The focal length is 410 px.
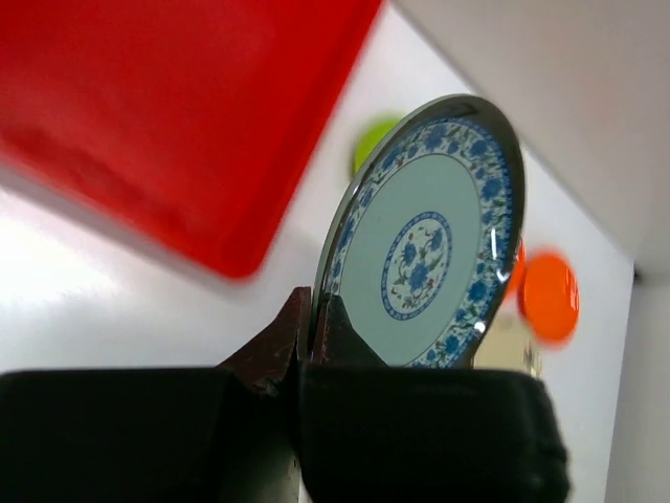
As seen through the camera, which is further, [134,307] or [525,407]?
[134,307]

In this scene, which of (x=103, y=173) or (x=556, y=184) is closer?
(x=103, y=173)

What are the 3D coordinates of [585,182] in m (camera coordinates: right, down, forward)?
(0.408, -0.118, 0.664)

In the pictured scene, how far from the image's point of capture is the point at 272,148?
1.367ft

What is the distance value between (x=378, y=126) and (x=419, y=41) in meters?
0.158

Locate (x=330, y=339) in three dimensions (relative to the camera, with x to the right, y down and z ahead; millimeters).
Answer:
(-1, 20, 96)

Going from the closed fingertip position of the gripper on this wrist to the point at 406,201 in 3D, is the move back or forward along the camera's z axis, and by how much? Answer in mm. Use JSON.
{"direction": "forward", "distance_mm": 25}

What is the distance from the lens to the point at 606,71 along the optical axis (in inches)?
19.61

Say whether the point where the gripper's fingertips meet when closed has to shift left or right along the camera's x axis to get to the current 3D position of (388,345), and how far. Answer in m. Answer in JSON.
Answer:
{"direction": "right", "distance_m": 0.032}

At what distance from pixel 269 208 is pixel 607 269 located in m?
0.679

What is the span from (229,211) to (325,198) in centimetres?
11.0

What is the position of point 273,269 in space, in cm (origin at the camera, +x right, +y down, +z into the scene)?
(-6.1, 1.4, 40.8)

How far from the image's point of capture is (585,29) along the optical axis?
467 millimetres

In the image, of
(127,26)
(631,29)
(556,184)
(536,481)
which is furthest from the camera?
(556,184)

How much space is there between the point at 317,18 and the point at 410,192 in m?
0.380

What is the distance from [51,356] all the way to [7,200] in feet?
0.395

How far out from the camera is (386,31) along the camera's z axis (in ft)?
1.724

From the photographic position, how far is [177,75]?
1.228ft

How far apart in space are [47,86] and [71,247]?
12.8cm

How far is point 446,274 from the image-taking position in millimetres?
210

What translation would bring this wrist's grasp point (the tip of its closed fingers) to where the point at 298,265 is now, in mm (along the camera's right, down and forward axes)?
(-31, -6, 274)

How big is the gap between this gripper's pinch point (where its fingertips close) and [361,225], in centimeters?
3.3

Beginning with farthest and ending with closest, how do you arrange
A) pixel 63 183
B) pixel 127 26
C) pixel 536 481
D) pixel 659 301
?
pixel 659 301, pixel 127 26, pixel 63 183, pixel 536 481

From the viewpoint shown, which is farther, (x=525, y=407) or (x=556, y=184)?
(x=556, y=184)

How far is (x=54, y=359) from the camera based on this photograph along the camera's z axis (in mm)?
306

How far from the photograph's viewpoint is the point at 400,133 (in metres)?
0.147

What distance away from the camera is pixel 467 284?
22.2cm
